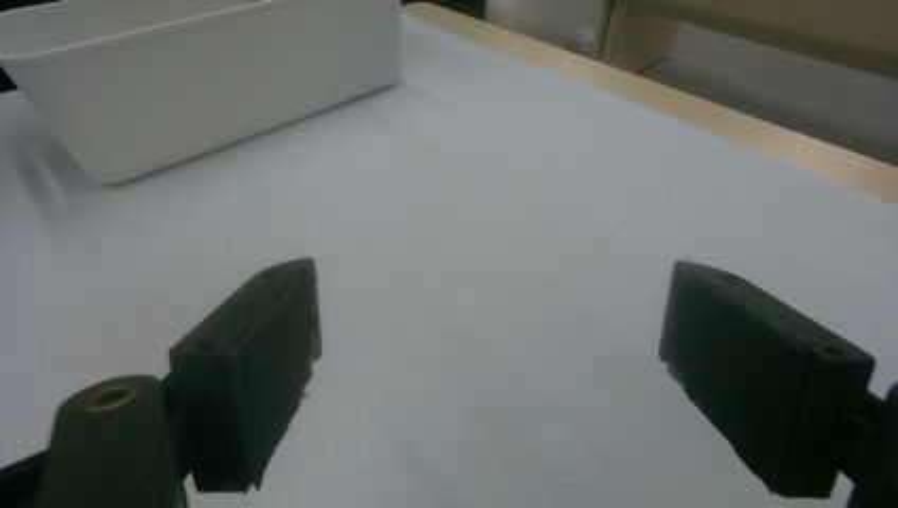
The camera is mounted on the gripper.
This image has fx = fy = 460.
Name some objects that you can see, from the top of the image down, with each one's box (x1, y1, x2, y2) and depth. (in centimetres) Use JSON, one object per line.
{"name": "white plastic bin", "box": [0, 0, 400, 182], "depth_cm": 29.1}
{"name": "beige wooden furniture", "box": [405, 2, 898, 203], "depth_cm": 38.3}

